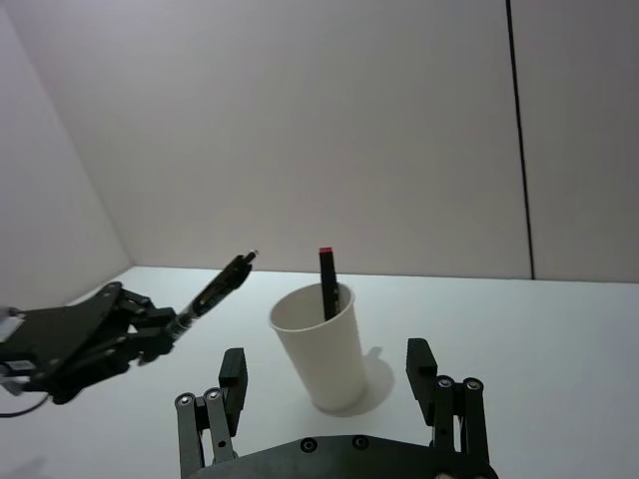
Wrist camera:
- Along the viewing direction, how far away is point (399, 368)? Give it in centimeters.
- Point (399, 368) sits about 45.0 cm away.
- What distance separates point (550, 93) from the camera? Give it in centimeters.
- 41.3 cm.
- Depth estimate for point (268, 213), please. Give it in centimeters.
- Roughly 70.9 cm.
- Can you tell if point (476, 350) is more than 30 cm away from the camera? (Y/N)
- Y.
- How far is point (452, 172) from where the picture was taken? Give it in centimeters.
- The camera is 50.7 cm from point (452, 172).
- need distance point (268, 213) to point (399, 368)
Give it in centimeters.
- Best guess: 37.3 cm.
